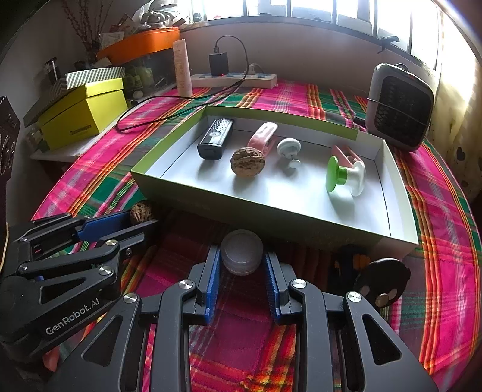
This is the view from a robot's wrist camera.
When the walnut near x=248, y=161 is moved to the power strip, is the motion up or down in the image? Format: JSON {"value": "up"}
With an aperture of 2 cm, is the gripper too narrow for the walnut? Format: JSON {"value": true}
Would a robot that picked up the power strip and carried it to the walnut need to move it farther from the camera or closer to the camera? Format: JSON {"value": "closer"}
